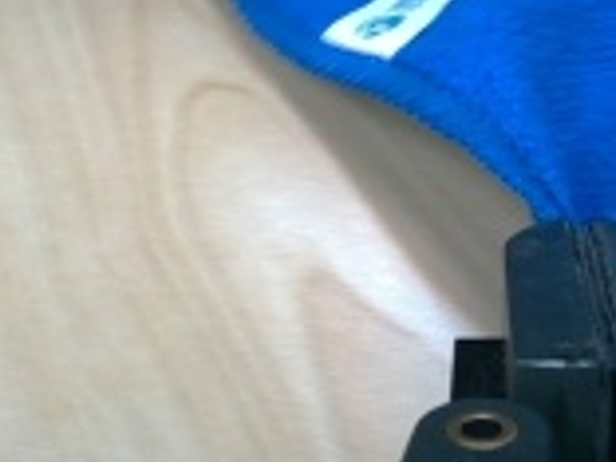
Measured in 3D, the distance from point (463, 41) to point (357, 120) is 0.023 meters.
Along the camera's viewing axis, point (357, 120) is 0.148 meters out.
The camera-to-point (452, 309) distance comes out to 0.129 meters.
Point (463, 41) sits 0.144 meters from the camera.
